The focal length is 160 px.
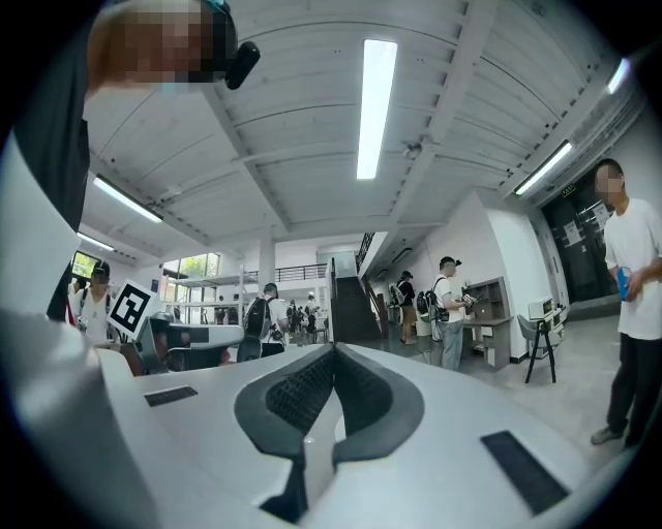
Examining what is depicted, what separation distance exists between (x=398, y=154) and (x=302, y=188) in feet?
4.696

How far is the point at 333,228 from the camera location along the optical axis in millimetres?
2997

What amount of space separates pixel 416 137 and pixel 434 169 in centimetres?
69.6

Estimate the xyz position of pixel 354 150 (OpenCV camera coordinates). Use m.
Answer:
(0.239, -1.406, 1.637)

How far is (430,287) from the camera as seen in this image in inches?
151.30

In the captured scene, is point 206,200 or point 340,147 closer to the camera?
point 340,147

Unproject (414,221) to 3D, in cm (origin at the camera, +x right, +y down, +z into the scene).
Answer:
(166.3, -92.9, 299.7)

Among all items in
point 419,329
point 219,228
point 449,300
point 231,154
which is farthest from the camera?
point 419,329

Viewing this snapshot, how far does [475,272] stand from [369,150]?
2.753m

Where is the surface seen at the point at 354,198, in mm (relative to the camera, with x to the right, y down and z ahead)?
(334, -1140, 2519)

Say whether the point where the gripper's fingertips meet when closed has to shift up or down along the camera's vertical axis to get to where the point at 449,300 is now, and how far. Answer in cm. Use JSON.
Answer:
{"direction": "down", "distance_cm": 37.6}

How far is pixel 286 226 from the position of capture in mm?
2806

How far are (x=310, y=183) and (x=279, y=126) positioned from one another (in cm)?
91.7

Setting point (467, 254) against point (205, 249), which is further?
point (205, 249)

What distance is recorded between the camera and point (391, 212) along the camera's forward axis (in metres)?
2.912

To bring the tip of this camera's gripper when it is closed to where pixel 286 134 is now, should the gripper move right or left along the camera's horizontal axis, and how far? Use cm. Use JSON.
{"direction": "left", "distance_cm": 51.9}

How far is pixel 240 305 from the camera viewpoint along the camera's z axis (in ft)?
6.961

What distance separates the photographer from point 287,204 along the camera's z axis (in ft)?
8.165

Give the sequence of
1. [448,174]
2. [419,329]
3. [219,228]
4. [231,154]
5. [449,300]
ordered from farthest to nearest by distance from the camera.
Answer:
[419,329], [219,228], [448,174], [449,300], [231,154]

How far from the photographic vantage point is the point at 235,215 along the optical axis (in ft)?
8.390

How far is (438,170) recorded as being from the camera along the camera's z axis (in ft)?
6.222

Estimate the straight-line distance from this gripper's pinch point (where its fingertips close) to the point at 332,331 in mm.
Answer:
4564

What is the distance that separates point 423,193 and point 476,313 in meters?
2.374

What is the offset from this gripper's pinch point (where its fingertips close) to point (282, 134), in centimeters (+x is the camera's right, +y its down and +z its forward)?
(-55.3, -147.8, 125.0)

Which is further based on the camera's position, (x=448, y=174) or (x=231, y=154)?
(x=448, y=174)

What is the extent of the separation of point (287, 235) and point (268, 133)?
1.901 m

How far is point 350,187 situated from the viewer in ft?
7.400
